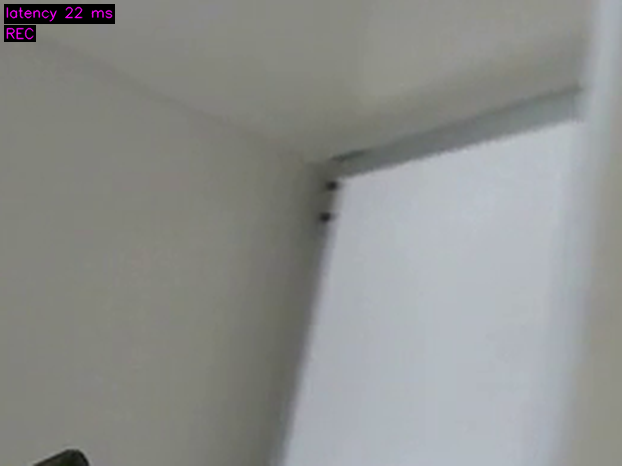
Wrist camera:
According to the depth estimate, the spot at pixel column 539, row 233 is 0.60 meters from the camera.
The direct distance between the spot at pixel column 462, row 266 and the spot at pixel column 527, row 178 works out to 0.08 meters.
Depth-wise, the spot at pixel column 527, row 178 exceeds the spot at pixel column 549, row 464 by 0.26 meters.
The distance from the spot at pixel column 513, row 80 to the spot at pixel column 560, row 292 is 0.28 meters.
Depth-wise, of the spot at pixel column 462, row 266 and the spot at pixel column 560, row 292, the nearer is the spot at pixel column 560, row 292.
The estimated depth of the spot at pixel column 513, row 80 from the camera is 0.65 meters.
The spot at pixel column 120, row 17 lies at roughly 0.70 meters from the camera.
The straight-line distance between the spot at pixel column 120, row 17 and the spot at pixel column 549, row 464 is 0.46 meters.
